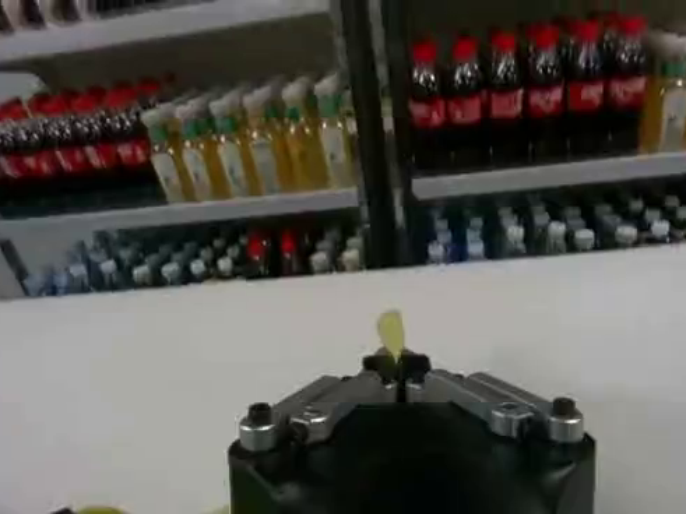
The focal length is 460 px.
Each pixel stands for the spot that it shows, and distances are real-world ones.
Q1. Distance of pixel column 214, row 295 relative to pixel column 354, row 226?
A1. 0.719 m

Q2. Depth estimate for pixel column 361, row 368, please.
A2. 0.318 m

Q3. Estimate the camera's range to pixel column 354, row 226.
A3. 1.148 m

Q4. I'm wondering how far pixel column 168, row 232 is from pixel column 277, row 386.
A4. 1.079 m

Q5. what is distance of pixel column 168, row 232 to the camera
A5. 1.297 m

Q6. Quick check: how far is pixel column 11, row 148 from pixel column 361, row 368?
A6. 1.072 m

